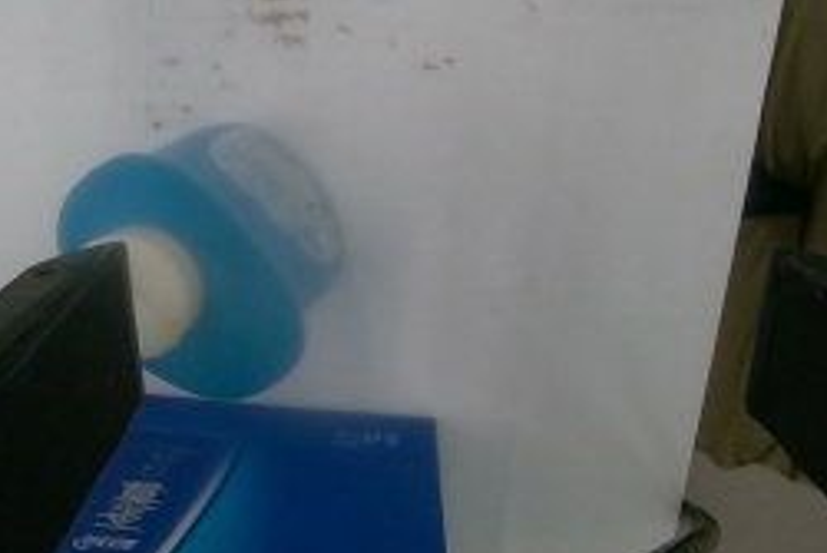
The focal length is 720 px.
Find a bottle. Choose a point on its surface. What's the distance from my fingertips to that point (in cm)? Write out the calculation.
Where the fingertips would meet: pixel (435, 271), depth ≈ 11.2 cm
Bottle: pixel (216, 213), depth ≈ 20.4 cm
Ahead = object depth − fingertip depth = 20.4 − 11.2 = 9.2 cm
Right of the fingertips ≈ -5.3 cm
Down from the fingertips ≈ -1.1 cm
Distance = √(ahead² + right² + down²) = √(9.2² + (-5.3)² + (-1.1)²) = 10.7 cm
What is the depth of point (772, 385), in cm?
9.2
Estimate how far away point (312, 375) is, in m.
0.380
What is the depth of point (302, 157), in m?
0.360
